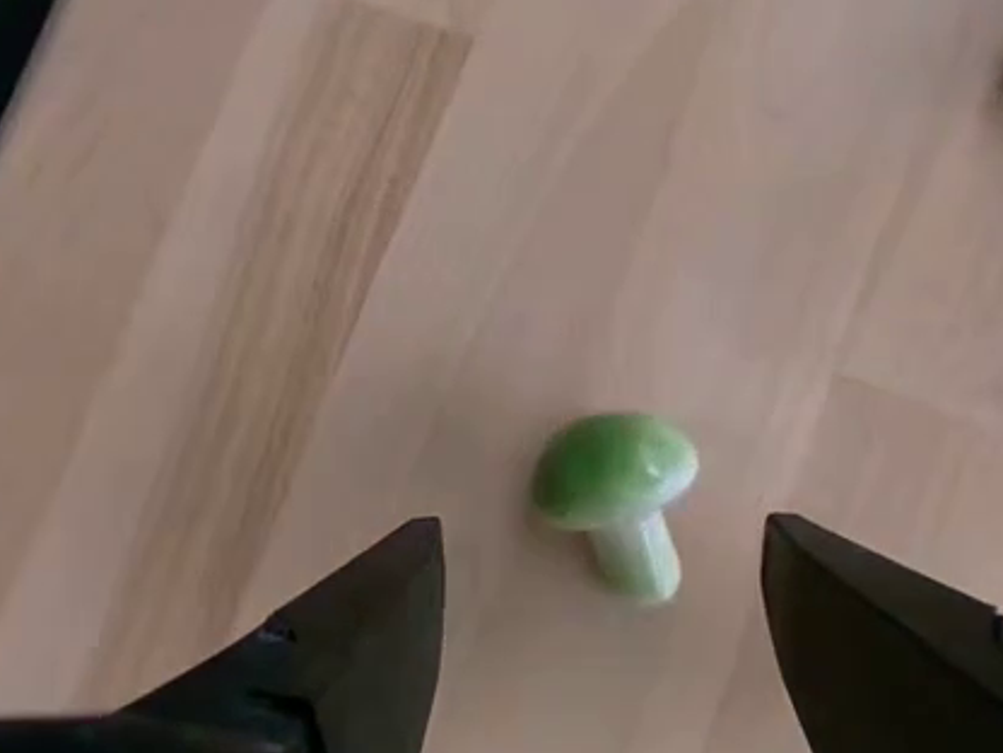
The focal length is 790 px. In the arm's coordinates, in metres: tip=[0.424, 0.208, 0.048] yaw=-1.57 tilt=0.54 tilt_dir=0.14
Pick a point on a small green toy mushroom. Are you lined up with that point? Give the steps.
Small green toy mushroom: at (613, 495)
Spot straight below the gripper: (589, 561)
Offset right in the picture ≈ 0.004 m
Offset up in the picture ≈ 0.011 m
Picture right, in the arm's axes = (cos(yaw), sin(yaw)) = (cos(-1.57), sin(-1.57)) = (0.001, -1.000)
Picture up, in the arm's axes = (-sin(yaw), cos(yaw)) = (1.000, 0.001)
Move = offset right × picture right + offset up × picture up = 0.004 × (0.001, -1.000) + 0.011 × (1.000, 0.001) = (0.011, -0.004) m
Goal = tip + move = (0.424, 0.208) + (0.011, -0.004) = (0.435, 0.204) m
Length of the move = √(0.011² + (-0.004)²) = 0.012 m
Lined up (within 0.02 m)? 0.012 < 0.02, so yes
